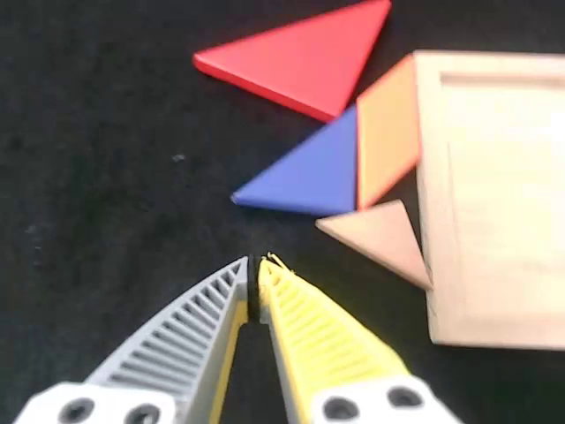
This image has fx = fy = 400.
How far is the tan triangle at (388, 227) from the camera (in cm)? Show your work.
Physical size: about 2.5 cm
Endpoints: (370, 259), (403, 203)
Apparent size = sqrt((403 - 370)^2 + (259 - 203)^2) = 65 px
Distance = focal length * physical size / apparent size = 400 * 2.5 / 65 = 15.4 cm
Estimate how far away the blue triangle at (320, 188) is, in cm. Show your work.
Physical size: about 3.2 cm
Endpoints: (292, 150), (338, 213)
Apparent size = sqrt((338 - 292)^2 + (213 - 150)^2) = 78 px
Distance = focal length * physical size / apparent size = 400 * 3.2 / 78 = 16.4 cm
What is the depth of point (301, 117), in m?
0.17
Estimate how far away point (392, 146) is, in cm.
16.3
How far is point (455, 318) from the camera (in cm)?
14.6
